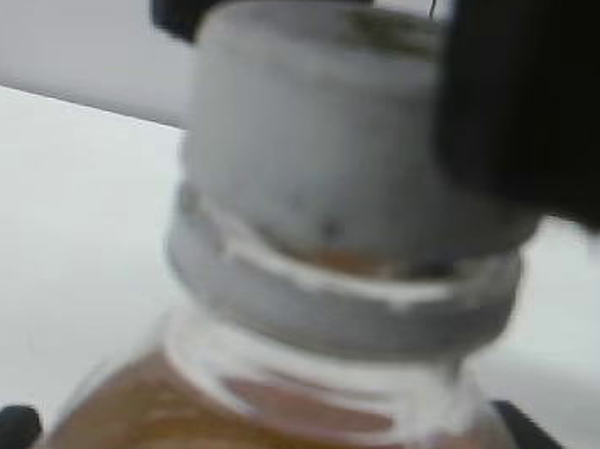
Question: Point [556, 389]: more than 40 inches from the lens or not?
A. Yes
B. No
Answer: B. No

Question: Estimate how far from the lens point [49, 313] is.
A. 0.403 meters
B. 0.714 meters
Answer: A. 0.403 meters

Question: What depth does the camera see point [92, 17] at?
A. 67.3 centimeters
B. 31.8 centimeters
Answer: A. 67.3 centimeters

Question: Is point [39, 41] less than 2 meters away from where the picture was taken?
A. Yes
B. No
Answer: A. Yes

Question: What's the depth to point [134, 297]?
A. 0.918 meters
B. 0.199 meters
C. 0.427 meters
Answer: C. 0.427 meters

